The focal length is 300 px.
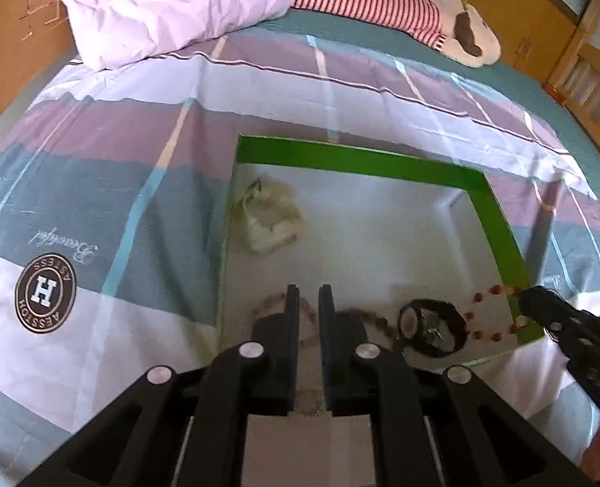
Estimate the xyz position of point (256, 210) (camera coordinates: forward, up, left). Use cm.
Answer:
(25.0, 2.7, 3.7)

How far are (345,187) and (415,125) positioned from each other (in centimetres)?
24.5

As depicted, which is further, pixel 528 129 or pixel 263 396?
pixel 528 129

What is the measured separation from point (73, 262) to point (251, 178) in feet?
0.655

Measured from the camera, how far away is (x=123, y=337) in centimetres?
20.7

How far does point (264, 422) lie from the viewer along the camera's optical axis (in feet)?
0.655

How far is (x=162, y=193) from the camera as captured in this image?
0.932 ft

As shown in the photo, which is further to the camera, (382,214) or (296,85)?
(296,85)

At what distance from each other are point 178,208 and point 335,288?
17.2 cm

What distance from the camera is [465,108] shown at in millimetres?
538

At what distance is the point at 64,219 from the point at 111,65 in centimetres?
32.3

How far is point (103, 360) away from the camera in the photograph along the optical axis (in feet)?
0.632

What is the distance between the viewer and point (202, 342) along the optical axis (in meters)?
0.223

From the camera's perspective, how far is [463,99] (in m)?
0.562

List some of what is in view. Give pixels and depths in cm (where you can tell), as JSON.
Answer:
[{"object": "green-rimmed box", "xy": [490, 220], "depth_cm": 28.4}, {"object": "black watch", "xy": [434, 326], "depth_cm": 24.4}, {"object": "round logo", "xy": [46, 294]}, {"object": "red bead bracelet", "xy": [490, 312]}, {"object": "brown bead bracelet", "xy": [369, 319]}, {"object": "pale bead bracelet", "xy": [268, 305]}]

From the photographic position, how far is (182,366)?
0.209 m

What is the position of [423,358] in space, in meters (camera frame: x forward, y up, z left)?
(0.240, -0.107, -0.111)

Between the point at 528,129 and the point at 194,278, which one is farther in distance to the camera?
the point at 528,129
